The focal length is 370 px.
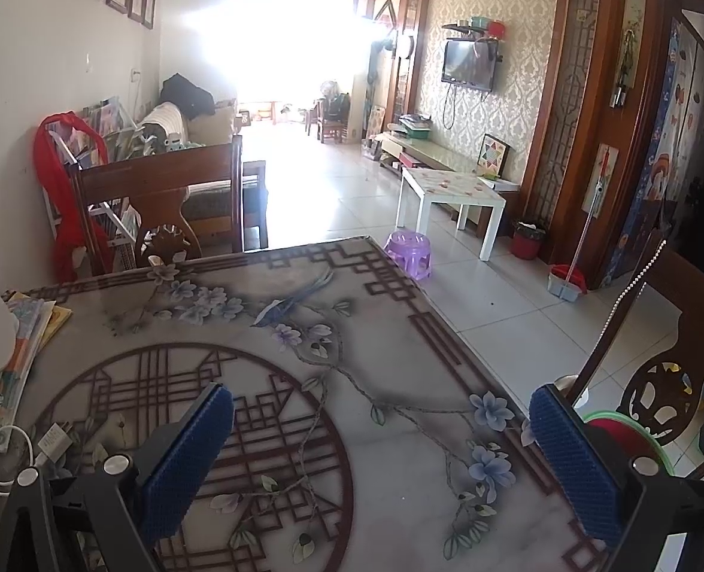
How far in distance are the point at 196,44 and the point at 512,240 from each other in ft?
10.768

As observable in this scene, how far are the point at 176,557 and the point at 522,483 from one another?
14.71 inches

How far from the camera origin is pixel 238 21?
2.717 m

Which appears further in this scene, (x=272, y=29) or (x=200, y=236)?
(x=272, y=29)

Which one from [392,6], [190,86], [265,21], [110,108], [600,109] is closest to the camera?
[110,108]

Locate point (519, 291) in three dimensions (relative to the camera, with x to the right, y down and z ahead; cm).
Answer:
(98.9, 3.4, 201.7)

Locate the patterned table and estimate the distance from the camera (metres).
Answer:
(323, 421), 0.411 metres

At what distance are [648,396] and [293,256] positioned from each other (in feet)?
2.557

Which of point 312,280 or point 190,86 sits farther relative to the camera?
point 190,86

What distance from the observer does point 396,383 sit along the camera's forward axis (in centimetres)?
46.7

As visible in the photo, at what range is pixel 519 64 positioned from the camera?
7.330 feet

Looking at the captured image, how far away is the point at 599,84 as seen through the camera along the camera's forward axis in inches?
63.05

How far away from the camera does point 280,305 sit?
0.589 m

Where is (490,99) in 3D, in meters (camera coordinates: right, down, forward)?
(1.133, -1.572, 2.645)

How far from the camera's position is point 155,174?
693 mm

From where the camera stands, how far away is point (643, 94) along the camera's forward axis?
1391 mm

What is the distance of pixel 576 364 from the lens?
4.996ft

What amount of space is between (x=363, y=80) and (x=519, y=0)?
9.036 ft
